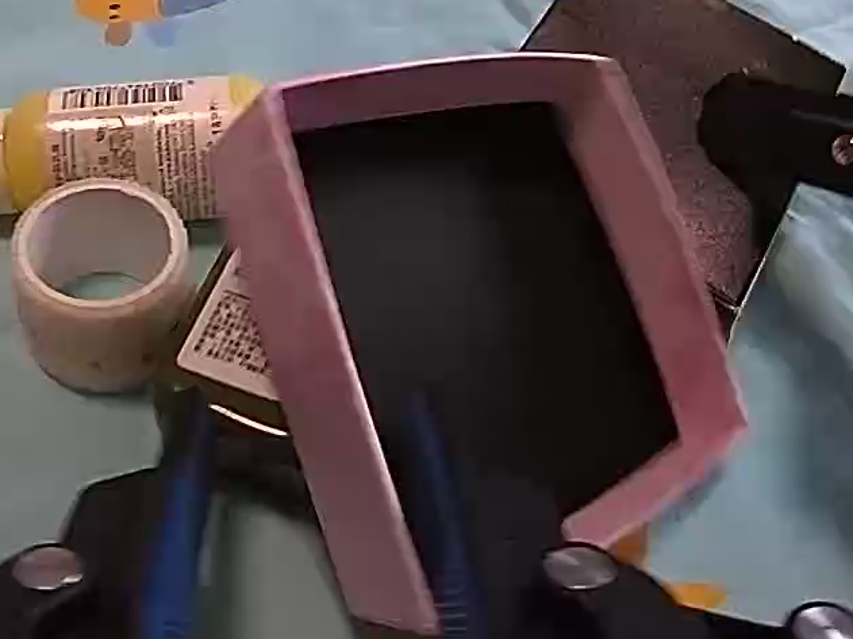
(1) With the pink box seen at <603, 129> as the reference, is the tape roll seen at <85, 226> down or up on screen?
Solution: Down.
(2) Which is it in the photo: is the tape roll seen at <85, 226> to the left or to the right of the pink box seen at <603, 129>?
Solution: Left.
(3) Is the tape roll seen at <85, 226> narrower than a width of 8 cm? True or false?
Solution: True.
